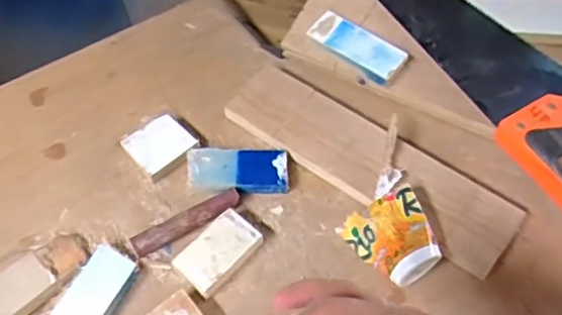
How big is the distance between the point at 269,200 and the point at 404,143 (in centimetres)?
13.5

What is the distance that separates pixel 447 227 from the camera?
496 millimetres

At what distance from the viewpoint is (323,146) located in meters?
0.543

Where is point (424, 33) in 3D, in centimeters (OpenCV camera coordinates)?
(14.1, -12.2, 58.8)

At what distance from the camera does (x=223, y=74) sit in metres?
0.604

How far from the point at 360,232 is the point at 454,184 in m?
0.099

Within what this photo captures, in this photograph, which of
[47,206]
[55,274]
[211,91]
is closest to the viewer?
[55,274]

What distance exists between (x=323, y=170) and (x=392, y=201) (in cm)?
7.4

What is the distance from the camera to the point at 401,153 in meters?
0.537

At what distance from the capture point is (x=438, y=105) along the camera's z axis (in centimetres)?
56.6

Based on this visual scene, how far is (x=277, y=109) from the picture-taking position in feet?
1.846

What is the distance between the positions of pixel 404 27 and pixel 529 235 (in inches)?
9.06

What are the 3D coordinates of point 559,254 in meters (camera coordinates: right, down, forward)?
(0.233, 0.082, 0.499)

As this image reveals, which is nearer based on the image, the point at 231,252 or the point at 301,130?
the point at 231,252

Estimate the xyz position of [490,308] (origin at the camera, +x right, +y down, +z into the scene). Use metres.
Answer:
(0.168, 0.121, 0.477)

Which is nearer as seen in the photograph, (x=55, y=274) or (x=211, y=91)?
(x=55, y=274)

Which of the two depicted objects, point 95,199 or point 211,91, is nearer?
point 95,199

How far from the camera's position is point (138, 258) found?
493mm

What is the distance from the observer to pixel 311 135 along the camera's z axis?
550 millimetres

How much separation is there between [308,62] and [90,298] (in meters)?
0.299

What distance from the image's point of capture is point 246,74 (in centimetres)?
60.4

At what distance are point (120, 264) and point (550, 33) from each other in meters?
0.490

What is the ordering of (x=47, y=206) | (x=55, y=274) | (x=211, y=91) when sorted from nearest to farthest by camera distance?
1. (x=55, y=274)
2. (x=47, y=206)
3. (x=211, y=91)
